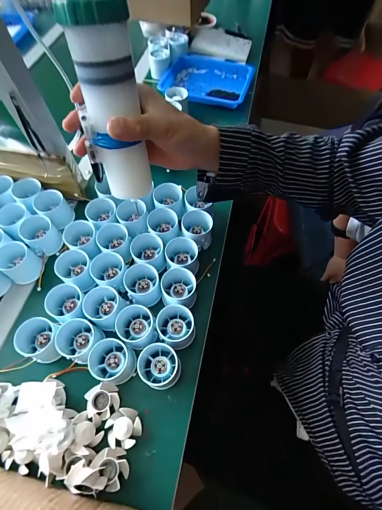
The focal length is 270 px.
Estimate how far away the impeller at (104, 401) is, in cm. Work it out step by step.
Endpoints: (102, 382), (102, 420)
True size: about 5.1 cm
Size in pixels = 420 - 382 = 38 px
Depth = focal length * true size / size in pixels = 270 * 5.1 / 38 = 36.2 cm
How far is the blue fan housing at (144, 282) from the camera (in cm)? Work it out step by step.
Endpoints: (143, 263), (143, 305)
True size: about 6.6 cm
Size in pixels = 305 - 263 = 42 px
Depth = focal length * true size / size in pixels = 270 * 6.6 / 42 = 42.4 cm
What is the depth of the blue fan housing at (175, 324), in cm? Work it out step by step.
Endpoints: (175, 304), (175, 350)
True size: about 6.6 cm
Size in pixels = 350 - 304 = 46 px
Depth = focal length * true size / size in pixels = 270 * 6.6 / 46 = 38.7 cm
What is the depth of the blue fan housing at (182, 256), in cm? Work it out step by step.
Endpoints: (172, 239), (194, 275)
True size: about 6.9 cm
Size in pixels = sqrt((194 - 172)^2 + (275 - 239)^2) = 42 px
Depth = focal length * true size / size in pixels = 270 * 6.9 / 42 = 44.4 cm
